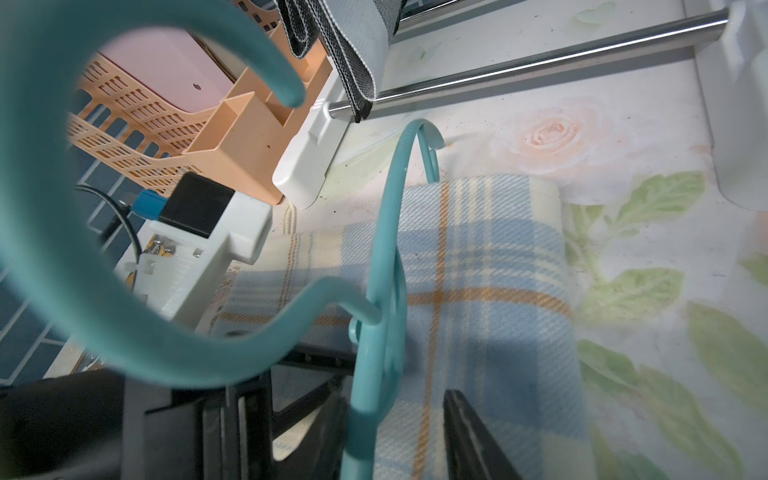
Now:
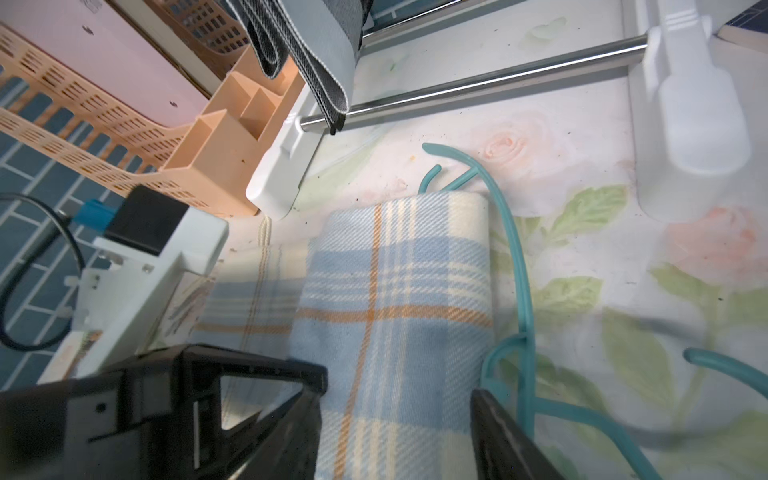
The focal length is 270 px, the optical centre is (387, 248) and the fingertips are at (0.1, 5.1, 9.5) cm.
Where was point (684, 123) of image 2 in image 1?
out of view
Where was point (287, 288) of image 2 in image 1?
[322, 276]
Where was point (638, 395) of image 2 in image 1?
[739, 399]
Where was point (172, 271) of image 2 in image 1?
[220, 254]
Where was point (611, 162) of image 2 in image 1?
[682, 147]
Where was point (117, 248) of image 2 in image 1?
[171, 231]
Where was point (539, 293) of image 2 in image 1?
[607, 285]
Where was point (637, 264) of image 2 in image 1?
[724, 255]
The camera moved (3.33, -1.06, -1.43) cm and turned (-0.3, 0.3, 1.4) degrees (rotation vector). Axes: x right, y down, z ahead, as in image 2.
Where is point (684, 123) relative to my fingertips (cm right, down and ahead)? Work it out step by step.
Match in image 1: out of view, so can't triangulate
Depth by eye ≈ 15.1 cm
Right of the camera ≈ 16.6 cm
Down from the camera ≈ -6.6 cm
From the fingertips = (right, down, depth) - fingertips = (16.6, -6.6, 15.1) - (0.1, 5.1, 9.5) = (16.5, -11.7, 5.6) cm
Between the fingers? no
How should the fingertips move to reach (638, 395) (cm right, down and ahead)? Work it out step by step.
Match in image 1: (739, 399)
Lens distortion: small
With the camera's turn undone = (739, 399) rotated by (0.3, -0.3, -1.4) degrees = (738, 388)
Disparity in x = 738 - 638 = 100 px
Pixels from centre = 738 - 387 = 351 px
Depth = (focal length · move right - pixels from centre · move ahead) / disparity = (270 · 3.33 - 351 · (-1.43)) / 100 = (899.1 - (-501.93)) / 100 = 1401.03 / 100 = 14.0 cm
Right of the camera ≈ 13.0 cm
Down from the camera ≈ 7.1 cm
From the fingertips = (right, down, depth) - fingertips = (13.0, 7.1, 14.0) - (0.1, 5.1, 9.5) = (12.9, 2.0, 4.5) cm
Between the fingers? no
